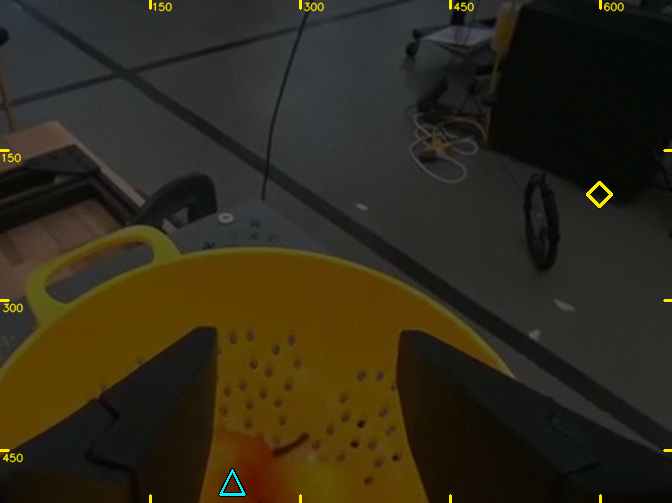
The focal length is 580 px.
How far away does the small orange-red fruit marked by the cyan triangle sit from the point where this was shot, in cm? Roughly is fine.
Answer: 19
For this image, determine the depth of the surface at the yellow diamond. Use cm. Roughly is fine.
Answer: 228
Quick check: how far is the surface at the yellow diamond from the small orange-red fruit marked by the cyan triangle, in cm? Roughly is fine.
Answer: 234
